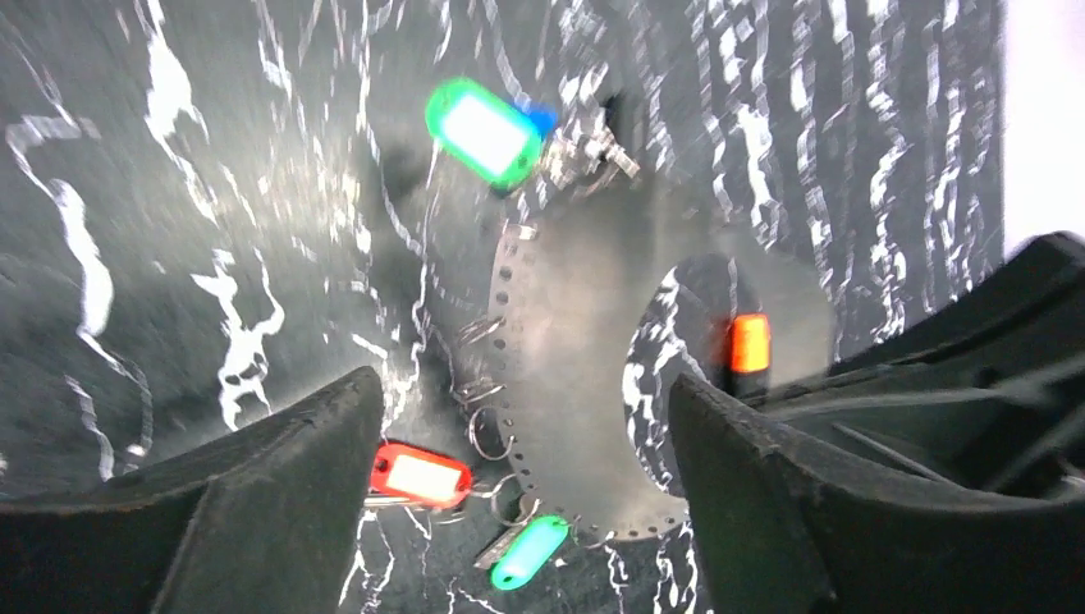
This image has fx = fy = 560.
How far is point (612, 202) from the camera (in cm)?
29.6
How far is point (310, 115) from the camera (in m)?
0.216
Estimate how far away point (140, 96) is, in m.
0.187
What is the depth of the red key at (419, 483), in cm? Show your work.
Real size: about 2.2 cm
Edge pixels: (414, 501), (428, 452)
Size in pixels = sqrt((428 - 414)^2 + (501 - 452)^2) = 51 px
Depth = focal length * real size / size in pixels = 560 * 2.2 / 51 = 24.2 cm
